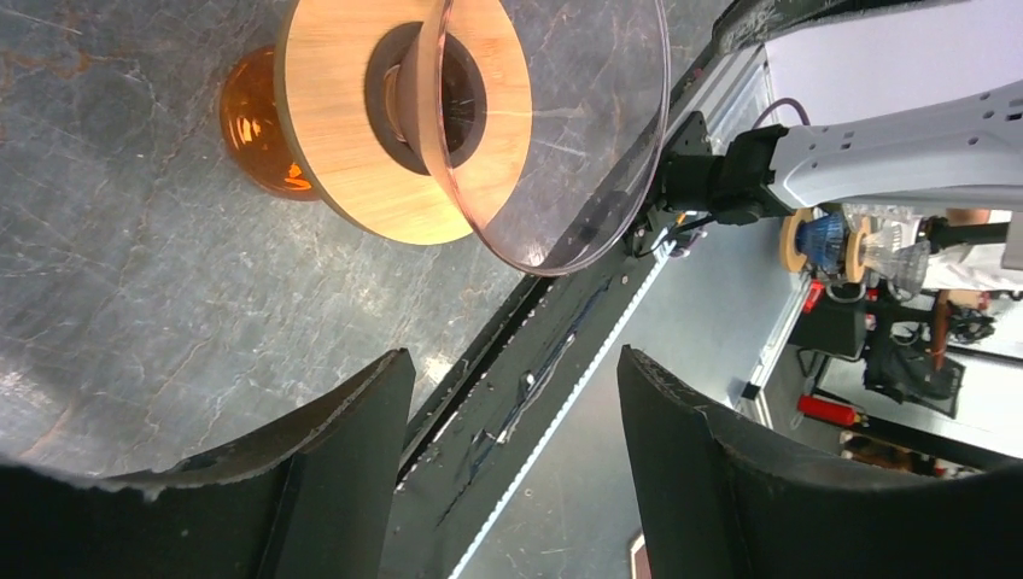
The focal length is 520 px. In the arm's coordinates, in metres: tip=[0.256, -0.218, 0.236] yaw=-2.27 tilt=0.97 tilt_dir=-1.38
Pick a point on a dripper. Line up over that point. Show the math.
Dripper: at (363, 121)
Spot straight below the gripper: (257, 269)
Gap right in the picture ~ 0.001 m
Gap up in the picture ~ 0.072 m
Picture right, in the arm's axes = (cos(yaw), sin(yaw)) = (cos(-2.27), sin(-2.27)) = (-0.644, -0.765)
Picture up, in the arm's axes = (-sin(yaw), cos(yaw)) = (0.765, -0.644)
Move = gap right * picture right + gap up * picture up = 0.001 * (-0.644, -0.765) + 0.072 * (0.765, -0.644) = (0.054, -0.047) m
Goal = tip + move = (0.256, -0.218) + (0.054, -0.047) = (0.310, -0.265) m
Length of the move = sqrt(0.054**2 + (-0.047)**2) = 0.072 m
Lined up before moving (within 0.02 m)? 0.072 >= 0.02, so no
